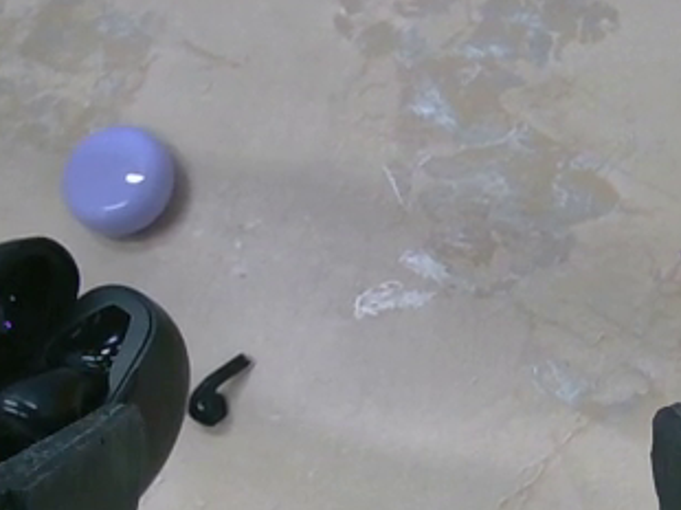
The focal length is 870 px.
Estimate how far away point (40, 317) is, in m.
0.156
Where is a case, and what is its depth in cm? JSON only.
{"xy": [16, 361], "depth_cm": 15.2}
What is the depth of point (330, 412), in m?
0.346
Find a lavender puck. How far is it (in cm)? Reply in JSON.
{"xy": [119, 179], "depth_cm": 36.6}
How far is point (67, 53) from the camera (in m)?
0.415
